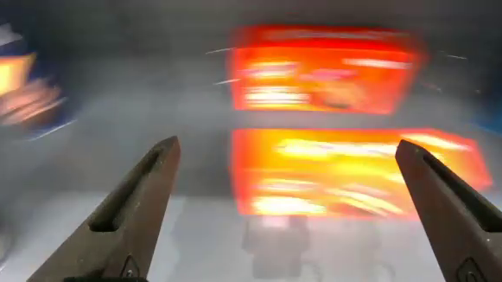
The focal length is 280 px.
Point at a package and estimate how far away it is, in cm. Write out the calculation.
Location: (304, 68)
Edge pixels: (230, 66), (414, 72)
Span in pixels = √((414 − 230)² + (72 − 66)²) = 184 px
Physical span ≈ 24.5 cm
Distance = focal length × physical span ÷ span in pixels = 280 × 24.5 ÷ 184 = 37.3 cm
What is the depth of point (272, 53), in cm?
32.4
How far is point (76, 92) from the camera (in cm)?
36.3
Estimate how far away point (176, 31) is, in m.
0.324
